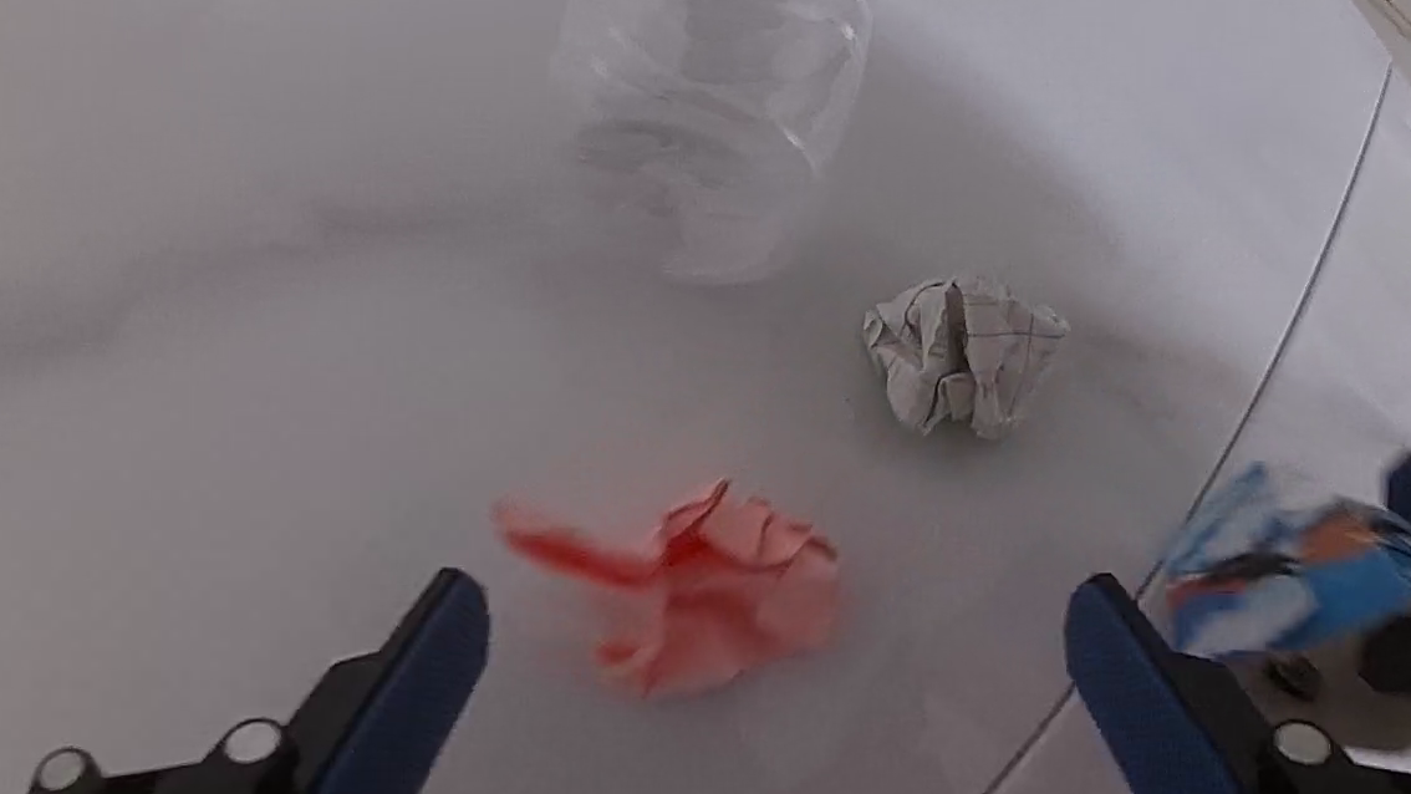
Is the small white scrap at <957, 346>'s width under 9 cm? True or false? True
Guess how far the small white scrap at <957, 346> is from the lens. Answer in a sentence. Looking through the camera, the small white scrap at <957, 346> is about 14.1 cm away.
